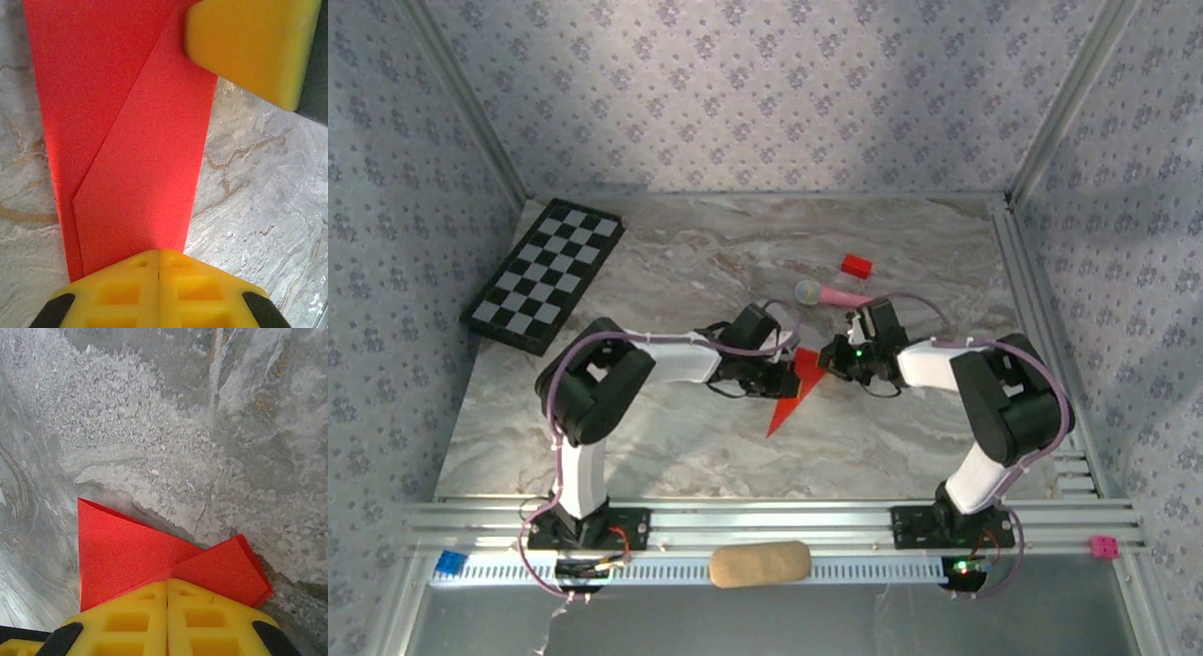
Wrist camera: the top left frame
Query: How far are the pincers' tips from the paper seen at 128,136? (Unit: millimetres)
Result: The Euclidean distance from the gripper fingertips to the paper seen at 128,136 is 46 millimetres.
